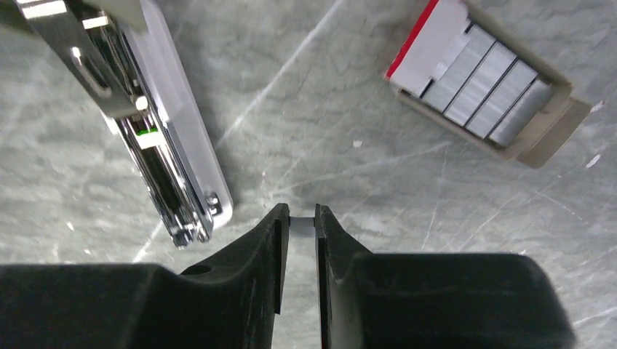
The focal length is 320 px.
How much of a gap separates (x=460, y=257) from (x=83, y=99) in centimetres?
15.7

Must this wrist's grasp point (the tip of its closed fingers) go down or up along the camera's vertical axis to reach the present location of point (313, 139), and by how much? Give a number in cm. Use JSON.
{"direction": "up", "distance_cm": 3.4}

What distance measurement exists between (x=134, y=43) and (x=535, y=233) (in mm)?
226

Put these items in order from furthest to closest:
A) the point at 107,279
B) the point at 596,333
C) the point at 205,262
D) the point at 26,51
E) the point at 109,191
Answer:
1. the point at 596,333
2. the point at 109,191
3. the point at 26,51
4. the point at 205,262
5. the point at 107,279

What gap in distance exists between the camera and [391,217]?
0.176 m

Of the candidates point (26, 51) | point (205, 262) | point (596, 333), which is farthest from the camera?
point (596, 333)

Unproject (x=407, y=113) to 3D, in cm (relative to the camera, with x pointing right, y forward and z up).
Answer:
(4.4, 14.7, 2.8)

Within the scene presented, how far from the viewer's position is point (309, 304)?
0.204 m

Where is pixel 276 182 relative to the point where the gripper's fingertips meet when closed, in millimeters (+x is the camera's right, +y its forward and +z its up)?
(-14, 11, 14)

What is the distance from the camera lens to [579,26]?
134 millimetres

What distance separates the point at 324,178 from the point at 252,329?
10.0 centimetres

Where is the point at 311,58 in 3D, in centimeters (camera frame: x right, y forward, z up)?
(-0.1, 13.2, 4.8)

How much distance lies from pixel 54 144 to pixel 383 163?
154 millimetres

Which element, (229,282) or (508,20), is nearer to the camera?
(229,282)

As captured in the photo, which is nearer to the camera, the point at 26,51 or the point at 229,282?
the point at 229,282

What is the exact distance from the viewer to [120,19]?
8.9cm

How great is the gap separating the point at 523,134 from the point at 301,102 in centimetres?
10.5

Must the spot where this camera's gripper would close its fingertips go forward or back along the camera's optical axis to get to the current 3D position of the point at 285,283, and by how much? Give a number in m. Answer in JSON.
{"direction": "forward", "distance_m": 0.045}

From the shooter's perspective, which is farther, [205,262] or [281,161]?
[281,161]

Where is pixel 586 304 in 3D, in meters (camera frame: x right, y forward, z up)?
(0.197, 0.226, -0.095)

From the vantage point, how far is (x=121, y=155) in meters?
0.147

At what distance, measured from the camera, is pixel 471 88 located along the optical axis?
136 millimetres

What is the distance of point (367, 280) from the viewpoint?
0.106 feet

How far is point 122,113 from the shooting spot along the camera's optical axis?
10.2 cm

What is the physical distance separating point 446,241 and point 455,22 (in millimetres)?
124

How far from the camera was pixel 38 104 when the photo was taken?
0.133 metres

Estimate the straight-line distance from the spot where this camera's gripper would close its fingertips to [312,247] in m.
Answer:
0.040
